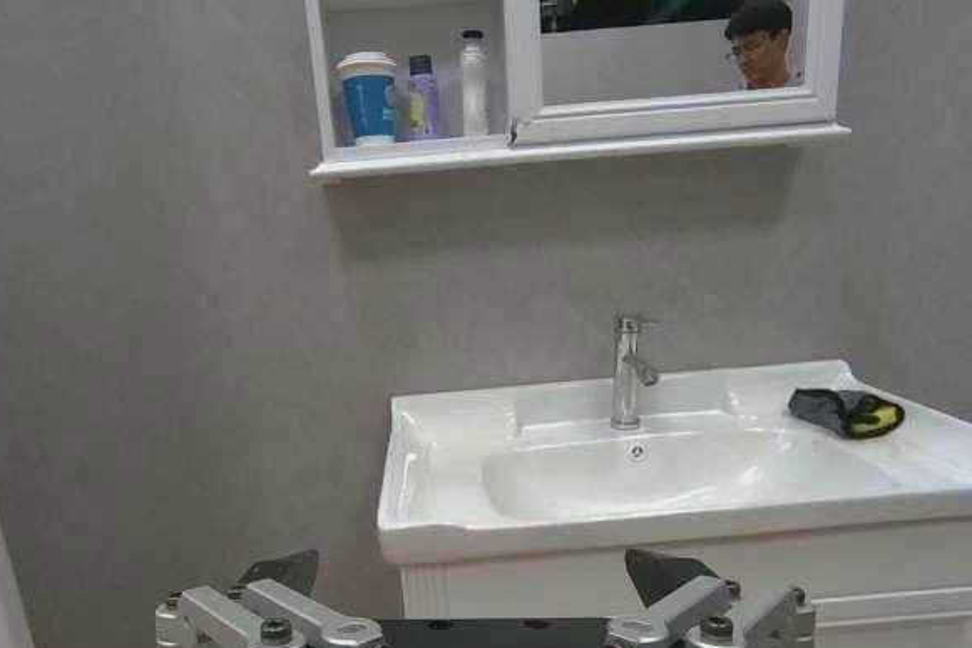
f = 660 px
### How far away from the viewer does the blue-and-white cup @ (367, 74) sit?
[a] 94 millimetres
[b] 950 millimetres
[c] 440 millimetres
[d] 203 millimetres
[b]

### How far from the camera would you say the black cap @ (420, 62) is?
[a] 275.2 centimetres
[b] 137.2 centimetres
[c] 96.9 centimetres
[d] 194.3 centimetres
[c]

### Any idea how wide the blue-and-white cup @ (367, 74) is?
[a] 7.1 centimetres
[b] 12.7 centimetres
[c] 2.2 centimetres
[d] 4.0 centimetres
[a]

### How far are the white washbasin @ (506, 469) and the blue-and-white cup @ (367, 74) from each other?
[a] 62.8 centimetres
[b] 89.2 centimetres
[a]

